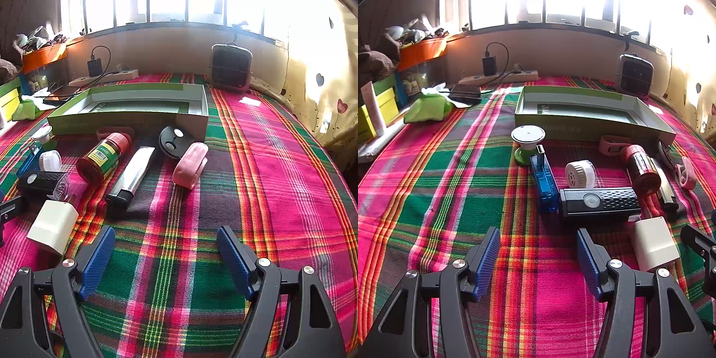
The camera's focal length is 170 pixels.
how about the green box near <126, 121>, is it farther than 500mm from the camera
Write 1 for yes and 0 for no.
0

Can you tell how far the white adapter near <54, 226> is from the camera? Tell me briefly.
95mm from the camera.

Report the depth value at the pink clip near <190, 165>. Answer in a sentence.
I'd say 145mm.

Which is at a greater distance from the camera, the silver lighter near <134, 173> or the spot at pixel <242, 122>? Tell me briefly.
The spot at pixel <242, 122>, I'd say.

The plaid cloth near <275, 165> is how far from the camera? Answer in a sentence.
The plaid cloth near <275, 165> sits about 187mm away.

